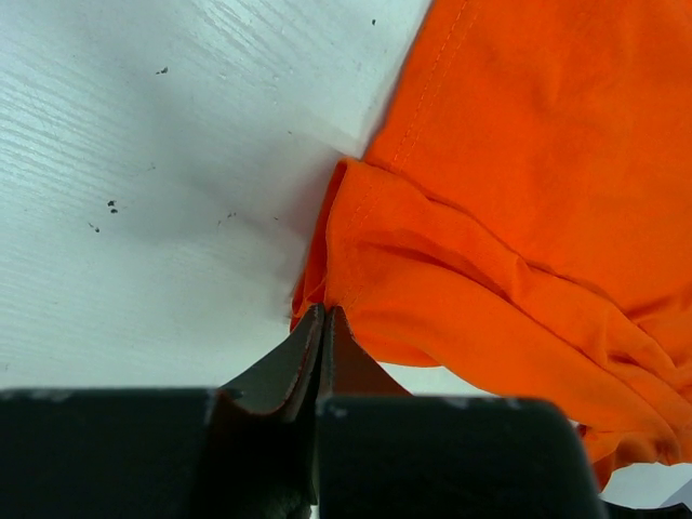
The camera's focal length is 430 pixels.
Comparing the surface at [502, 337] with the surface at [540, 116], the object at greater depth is the surface at [502, 337].
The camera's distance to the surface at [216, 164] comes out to 160 mm.
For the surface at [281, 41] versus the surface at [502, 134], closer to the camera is the surface at [281, 41].
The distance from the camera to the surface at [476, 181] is 207 mm.
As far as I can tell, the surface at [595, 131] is 211 mm from the camera.
